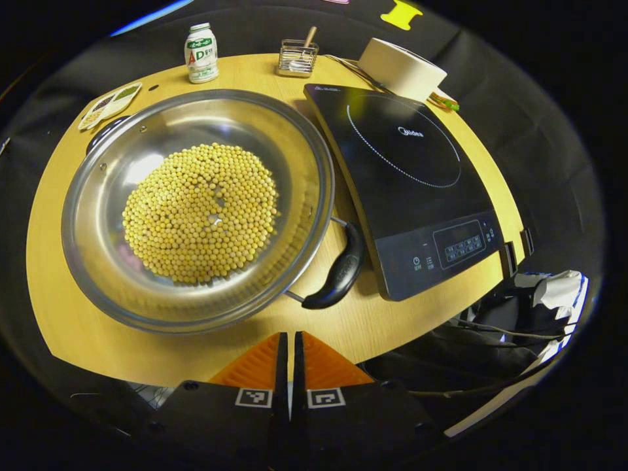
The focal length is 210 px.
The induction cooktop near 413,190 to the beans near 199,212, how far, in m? 0.239
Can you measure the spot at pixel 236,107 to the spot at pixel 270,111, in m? 0.045
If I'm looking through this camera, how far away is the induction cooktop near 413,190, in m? 0.219
